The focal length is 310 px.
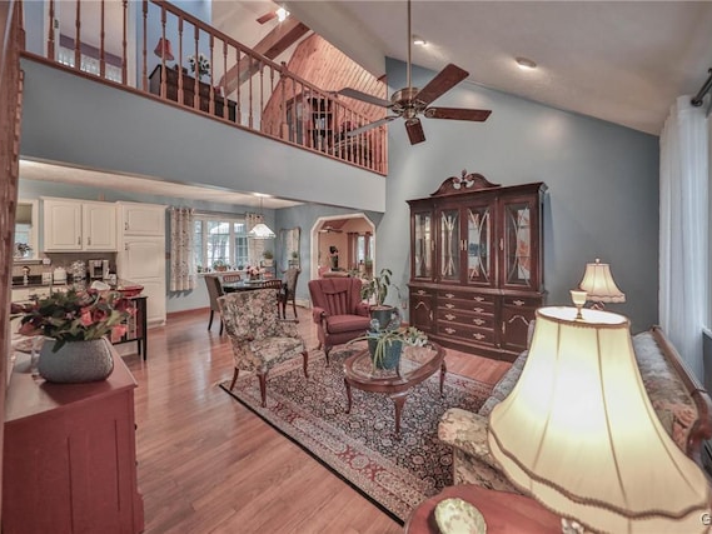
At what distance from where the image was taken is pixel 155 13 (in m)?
4.54

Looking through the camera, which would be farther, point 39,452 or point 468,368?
point 468,368

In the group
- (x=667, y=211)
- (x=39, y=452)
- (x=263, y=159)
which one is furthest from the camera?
(x=263, y=159)

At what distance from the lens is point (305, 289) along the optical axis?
24.3ft

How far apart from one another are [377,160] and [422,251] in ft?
5.99

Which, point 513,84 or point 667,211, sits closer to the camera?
point 667,211

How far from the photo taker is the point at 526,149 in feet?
13.6

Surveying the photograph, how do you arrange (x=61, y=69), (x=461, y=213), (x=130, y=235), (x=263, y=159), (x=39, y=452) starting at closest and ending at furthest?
(x=39, y=452)
(x=61, y=69)
(x=263, y=159)
(x=461, y=213)
(x=130, y=235)

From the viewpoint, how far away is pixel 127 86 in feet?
7.82

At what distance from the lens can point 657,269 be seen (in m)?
3.43

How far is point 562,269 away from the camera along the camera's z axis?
3965 mm

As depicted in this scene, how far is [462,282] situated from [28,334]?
411cm

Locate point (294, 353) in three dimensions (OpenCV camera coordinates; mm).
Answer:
(-608, 847, 3058)

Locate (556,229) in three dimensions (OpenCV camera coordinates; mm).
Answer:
(2457, -461, 3984)

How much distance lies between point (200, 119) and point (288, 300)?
14.7ft

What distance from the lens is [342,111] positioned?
4.87 m

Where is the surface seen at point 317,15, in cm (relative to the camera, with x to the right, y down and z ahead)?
(-47, -296, 369)

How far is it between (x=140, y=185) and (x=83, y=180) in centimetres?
74

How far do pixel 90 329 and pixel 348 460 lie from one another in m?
1.68

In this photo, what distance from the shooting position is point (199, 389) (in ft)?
10.0

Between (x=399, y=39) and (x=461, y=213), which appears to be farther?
(x=461, y=213)

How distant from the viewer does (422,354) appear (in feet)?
9.83

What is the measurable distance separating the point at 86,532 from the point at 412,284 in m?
4.05
